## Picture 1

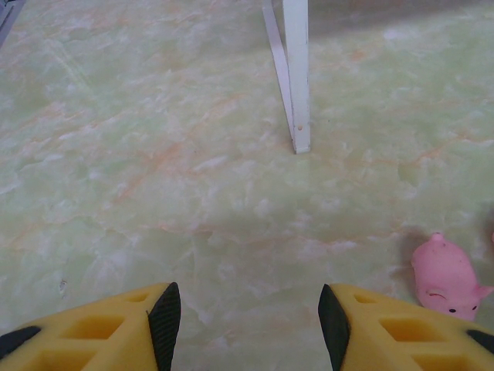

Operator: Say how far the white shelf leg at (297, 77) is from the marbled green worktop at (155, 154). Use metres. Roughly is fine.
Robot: 0.15 m
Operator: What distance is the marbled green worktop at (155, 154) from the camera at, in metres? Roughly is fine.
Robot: 0.27 m
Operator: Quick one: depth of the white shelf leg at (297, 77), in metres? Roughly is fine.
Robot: 0.18 m
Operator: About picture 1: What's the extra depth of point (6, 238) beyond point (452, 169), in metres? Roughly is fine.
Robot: 0.04 m
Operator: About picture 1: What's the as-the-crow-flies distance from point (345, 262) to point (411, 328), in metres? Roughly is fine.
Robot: 0.14 m
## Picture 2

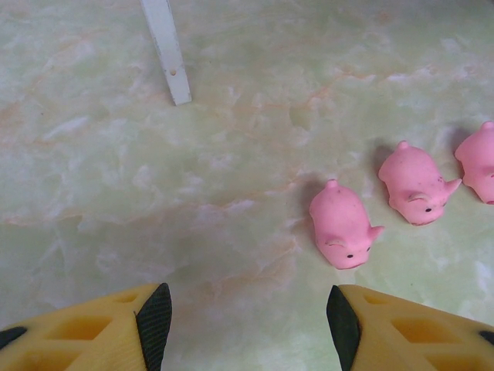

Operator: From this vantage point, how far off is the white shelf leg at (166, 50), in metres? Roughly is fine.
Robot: 0.16 m
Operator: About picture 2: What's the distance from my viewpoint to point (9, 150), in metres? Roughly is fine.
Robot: 0.19 m
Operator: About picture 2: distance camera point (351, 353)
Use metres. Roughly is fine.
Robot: 0.08 m
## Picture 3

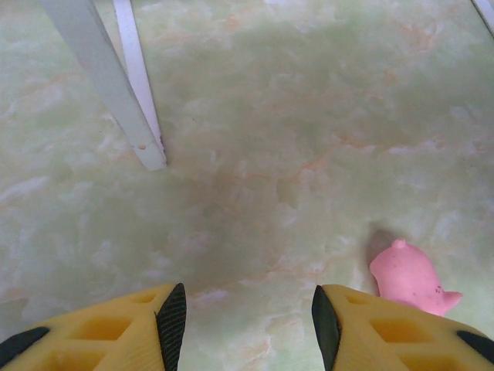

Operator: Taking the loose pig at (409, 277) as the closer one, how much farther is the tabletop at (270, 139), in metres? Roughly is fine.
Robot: 0.04 m
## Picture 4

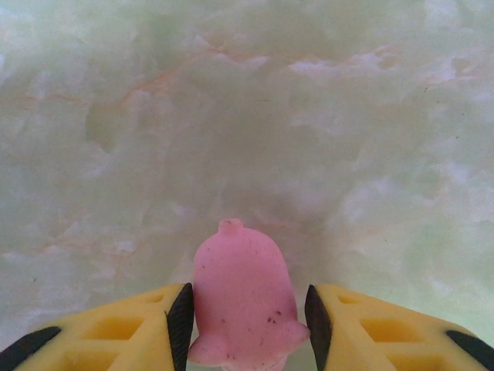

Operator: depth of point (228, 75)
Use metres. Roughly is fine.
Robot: 0.12 m
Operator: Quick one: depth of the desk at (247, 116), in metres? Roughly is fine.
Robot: 0.12 m
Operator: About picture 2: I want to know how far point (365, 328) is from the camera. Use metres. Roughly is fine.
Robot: 0.07 m
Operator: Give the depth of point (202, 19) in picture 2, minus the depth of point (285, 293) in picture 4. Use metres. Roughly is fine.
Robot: 0.14 m
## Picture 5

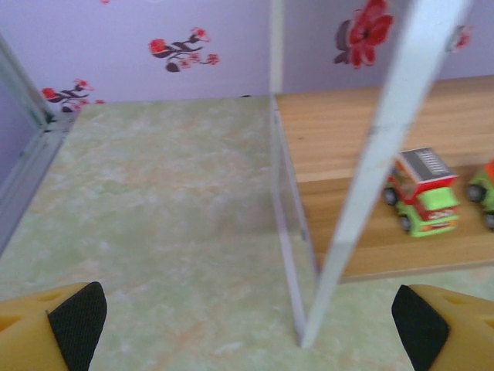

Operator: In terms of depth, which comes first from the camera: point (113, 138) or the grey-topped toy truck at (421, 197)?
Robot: The grey-topped toy truck at (421, 197)
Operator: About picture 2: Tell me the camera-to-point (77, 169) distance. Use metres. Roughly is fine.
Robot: 0.19 m
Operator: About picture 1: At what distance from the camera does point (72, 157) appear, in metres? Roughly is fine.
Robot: 0.29 m
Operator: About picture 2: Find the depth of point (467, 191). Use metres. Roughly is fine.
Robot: 0.20 m
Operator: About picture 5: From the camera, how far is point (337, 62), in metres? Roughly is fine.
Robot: 0.53 m
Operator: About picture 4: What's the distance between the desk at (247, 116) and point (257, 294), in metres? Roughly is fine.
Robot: 0.07 m
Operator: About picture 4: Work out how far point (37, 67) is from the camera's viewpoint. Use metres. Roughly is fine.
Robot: 0.12 m
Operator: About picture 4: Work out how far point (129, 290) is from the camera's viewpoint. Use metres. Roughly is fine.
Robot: 0.11 m
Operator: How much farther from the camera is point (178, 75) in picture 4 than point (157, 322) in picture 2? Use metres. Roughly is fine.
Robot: 0.04 m
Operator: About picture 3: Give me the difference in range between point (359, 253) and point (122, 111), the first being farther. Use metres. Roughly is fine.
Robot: 0.06 m
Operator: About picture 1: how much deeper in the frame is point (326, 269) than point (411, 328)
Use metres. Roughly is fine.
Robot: 0.13 m
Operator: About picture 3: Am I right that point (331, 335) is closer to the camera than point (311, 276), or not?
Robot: Yep
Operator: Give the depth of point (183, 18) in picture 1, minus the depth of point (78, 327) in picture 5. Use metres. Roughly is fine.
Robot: 0.28 m
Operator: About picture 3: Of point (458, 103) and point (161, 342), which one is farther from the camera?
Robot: Point (458, 103)
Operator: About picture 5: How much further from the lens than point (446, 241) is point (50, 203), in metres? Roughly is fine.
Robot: 0.24 m
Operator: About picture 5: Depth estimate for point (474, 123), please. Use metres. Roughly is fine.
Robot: 0.27 m
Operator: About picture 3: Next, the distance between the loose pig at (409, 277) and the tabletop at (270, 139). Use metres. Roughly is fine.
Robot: 0.11 m
